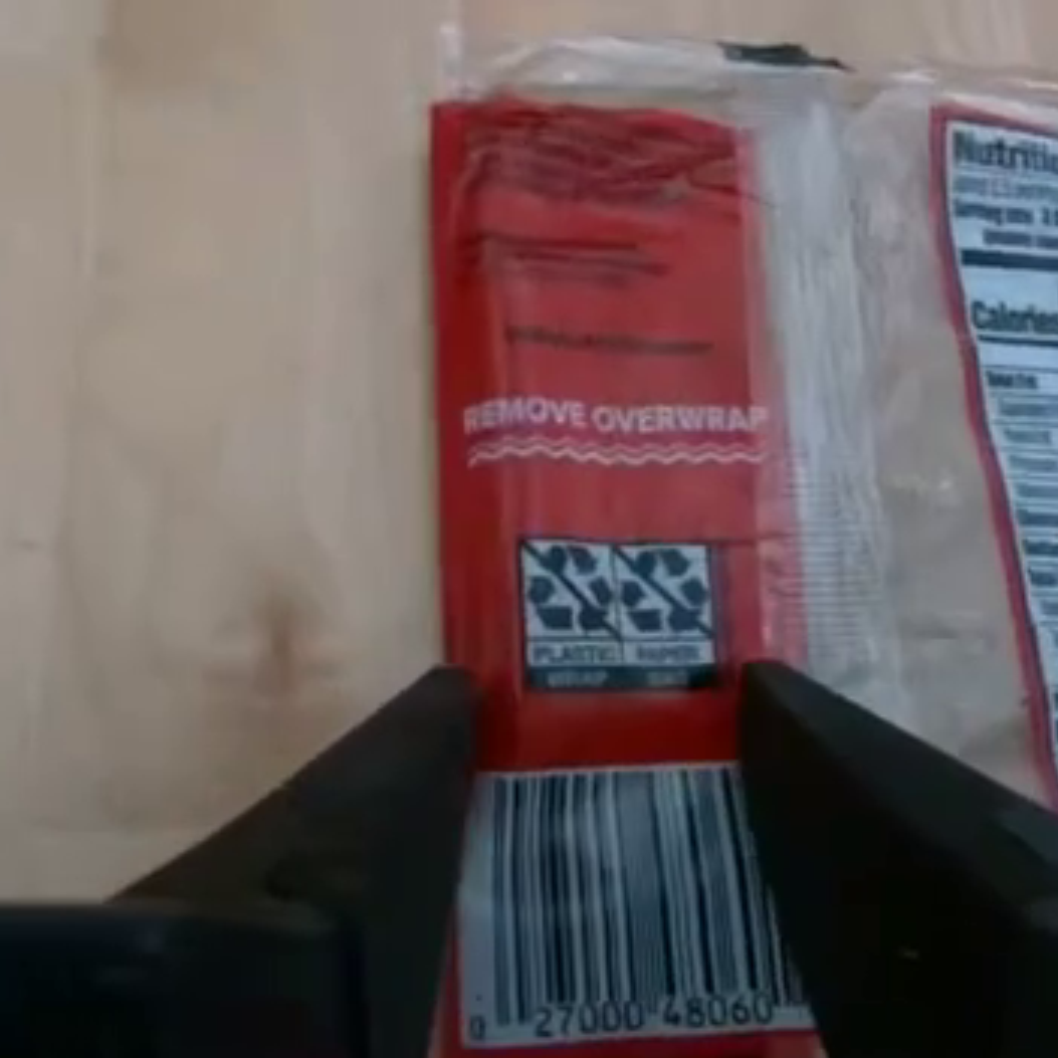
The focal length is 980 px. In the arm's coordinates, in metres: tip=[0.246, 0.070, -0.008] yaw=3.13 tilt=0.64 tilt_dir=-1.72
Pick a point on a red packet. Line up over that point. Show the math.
Red packet: pixel (616, 519)
Spot straight below the gripper: (600, 700)
Gap right in the image: about 0.001 m
Gap up in the image: about 0.019 m
Image right, in the arm's axes = (cos(yaw), sin(yaw)) = (cos(3.13), sin(3.13)) = (-1.000, 0.012)
Image up, in the arm's axes = (-sin(yaw), cos(yaw)) = (-0.012, -1.000)
Move = gap right * image right + gap up * image up = 0.001 * (-1.000, 0.012) + 0.019 * (-0.012, -1.000) = (-0.001, -0.019) m
New position = tip + move = (0.246, 0.070) + (-0.001, -0.019) = (0.245, 0.051) m
Distance to move = sqrt((-0.001)^2 + (-0.019)^2) = 0.019 m
Lined up to begin with (within 0.02 m)? 0.019 < 0.02, so yes
